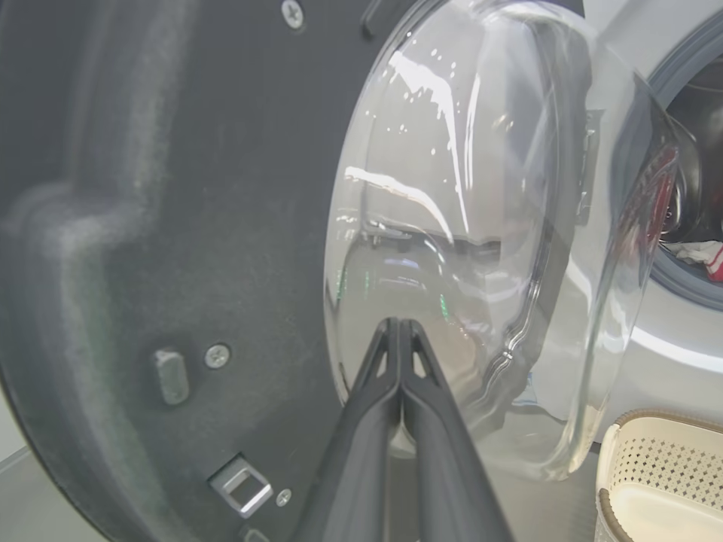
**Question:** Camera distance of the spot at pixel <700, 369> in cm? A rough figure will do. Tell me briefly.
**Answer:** About 39 cm.

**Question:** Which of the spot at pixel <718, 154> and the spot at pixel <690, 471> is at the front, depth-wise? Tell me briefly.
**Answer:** The nearer one is the spot at pixel <690, 471>.

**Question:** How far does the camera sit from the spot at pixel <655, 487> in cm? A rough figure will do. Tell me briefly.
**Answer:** Roughly 45 cm.

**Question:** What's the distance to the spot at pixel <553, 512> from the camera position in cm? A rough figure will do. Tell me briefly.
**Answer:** Depth: 47 cm.

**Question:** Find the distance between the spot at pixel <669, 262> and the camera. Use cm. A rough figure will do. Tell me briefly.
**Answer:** 38 cm, roughly.

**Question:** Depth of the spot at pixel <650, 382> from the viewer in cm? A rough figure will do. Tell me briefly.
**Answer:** Estimated at 43 cm.

